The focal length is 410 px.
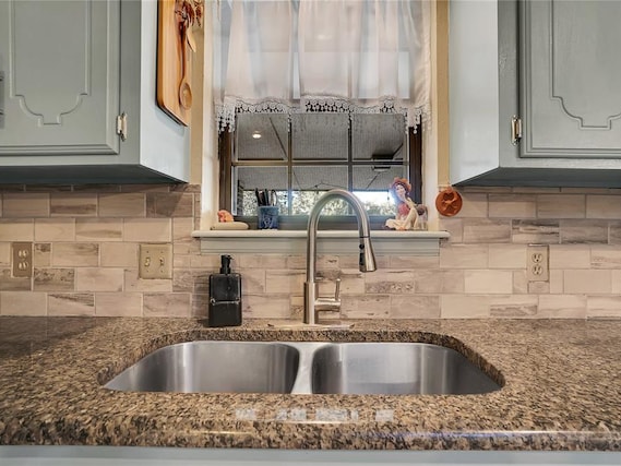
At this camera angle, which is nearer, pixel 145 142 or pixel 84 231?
pixel 145 142

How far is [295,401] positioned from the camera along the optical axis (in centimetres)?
65

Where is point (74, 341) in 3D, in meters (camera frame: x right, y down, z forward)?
(-0.58, 0.27, 1.04)

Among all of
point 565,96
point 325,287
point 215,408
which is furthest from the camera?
point 325,287

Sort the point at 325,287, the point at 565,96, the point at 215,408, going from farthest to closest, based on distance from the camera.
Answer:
the point at 325,287 > the point at 565,96 > the point at 215,408

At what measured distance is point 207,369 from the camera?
116 centimetres

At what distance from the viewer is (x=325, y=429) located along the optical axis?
1.92 ft

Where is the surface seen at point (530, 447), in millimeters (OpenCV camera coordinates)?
(306, 298, 563)

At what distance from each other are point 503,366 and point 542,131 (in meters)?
0.57

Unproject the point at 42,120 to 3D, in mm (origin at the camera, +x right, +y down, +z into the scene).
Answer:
(-663, -278, 1041)

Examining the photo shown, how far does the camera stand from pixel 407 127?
4.85 feet

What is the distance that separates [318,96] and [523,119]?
25.7 inches

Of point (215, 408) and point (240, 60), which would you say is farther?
point (240, 60)

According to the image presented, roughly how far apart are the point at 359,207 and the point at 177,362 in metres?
0.66

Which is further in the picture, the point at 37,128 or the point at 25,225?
the point at 25,225

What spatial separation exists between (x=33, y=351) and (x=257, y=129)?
0.99 m

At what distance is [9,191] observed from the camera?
53.9 inches

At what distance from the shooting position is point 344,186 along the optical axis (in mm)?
1542

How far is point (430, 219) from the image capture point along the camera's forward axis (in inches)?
54.4

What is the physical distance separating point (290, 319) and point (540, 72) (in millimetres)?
970

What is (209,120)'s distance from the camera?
1408 millimetres

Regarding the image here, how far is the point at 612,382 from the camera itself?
2.37 ft

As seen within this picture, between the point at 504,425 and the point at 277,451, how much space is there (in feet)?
1.08
